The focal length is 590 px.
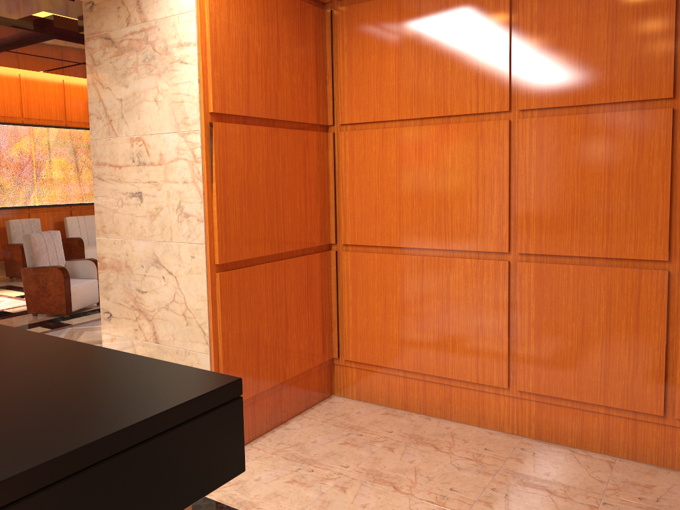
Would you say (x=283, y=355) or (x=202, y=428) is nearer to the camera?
(x=202, y=428)

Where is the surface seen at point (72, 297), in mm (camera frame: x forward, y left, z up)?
(6825, 3100, -762)

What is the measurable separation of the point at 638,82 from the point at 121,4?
279cm

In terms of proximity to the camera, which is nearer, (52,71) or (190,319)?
(190,319)

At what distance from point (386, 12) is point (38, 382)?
123 inches

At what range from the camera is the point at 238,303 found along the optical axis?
3271mm

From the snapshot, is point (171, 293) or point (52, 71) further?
point (52, 71)

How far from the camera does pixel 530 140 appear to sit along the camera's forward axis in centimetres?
324

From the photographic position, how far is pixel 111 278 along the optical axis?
11.7 ft

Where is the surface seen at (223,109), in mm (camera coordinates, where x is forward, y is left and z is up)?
(3128, 619, 650)

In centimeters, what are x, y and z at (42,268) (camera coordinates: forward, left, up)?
(672, 340, -42)

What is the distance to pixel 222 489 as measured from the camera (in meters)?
2.94

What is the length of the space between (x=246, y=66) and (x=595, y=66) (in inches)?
73.1

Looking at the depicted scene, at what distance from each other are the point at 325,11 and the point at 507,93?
1.38 meters

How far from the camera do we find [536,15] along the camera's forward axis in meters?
3.17

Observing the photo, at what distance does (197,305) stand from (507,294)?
1.75m

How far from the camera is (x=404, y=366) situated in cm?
380

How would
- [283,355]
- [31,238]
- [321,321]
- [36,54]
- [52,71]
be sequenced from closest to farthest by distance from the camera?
1. [283,355]
2. [321,321]
3. [31,238]
4. [36,54]
5. [52,71]

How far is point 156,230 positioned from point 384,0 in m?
1.96

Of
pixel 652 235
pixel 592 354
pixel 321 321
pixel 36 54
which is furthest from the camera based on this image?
pixel 36 54

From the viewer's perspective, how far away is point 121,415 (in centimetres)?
98

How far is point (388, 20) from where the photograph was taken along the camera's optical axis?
12.0 feet

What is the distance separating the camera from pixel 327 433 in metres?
3.55
